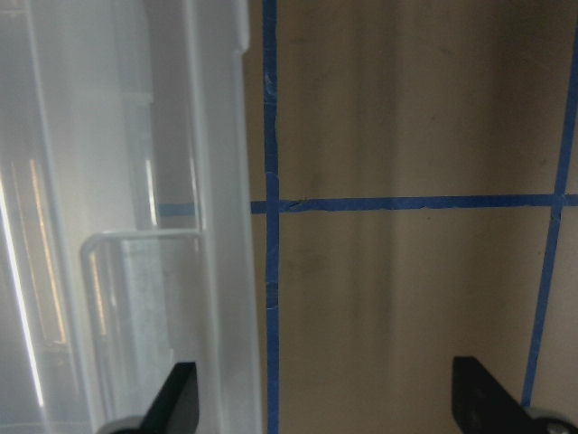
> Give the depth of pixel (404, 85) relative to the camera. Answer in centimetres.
30.9 cm
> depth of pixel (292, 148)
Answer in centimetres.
31.1 cm
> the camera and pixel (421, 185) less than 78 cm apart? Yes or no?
Yes
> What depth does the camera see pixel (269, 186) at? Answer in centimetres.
31.5 cm
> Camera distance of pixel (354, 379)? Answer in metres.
0.362 m
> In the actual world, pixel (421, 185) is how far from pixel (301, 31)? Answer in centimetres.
14.6 cm
